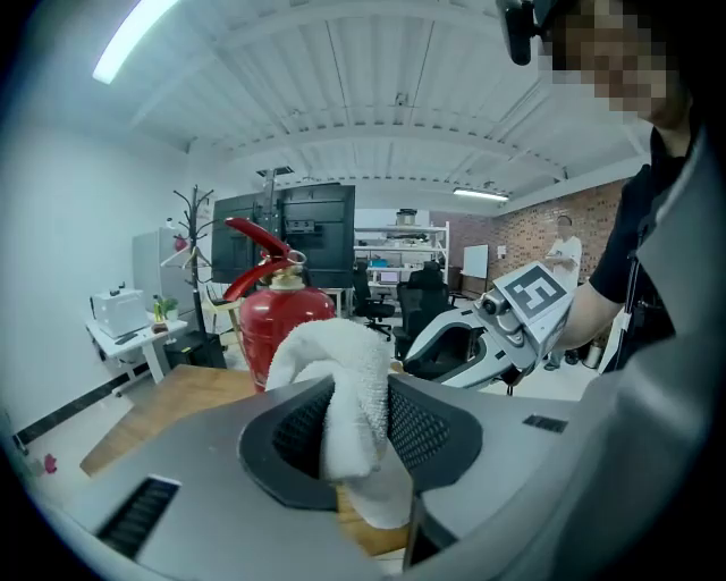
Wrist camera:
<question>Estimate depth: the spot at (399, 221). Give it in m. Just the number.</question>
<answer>3.33</answer>
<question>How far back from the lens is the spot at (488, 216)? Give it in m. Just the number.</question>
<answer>3.62</answer>
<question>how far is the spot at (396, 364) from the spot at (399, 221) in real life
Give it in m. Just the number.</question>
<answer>3.18</answer>
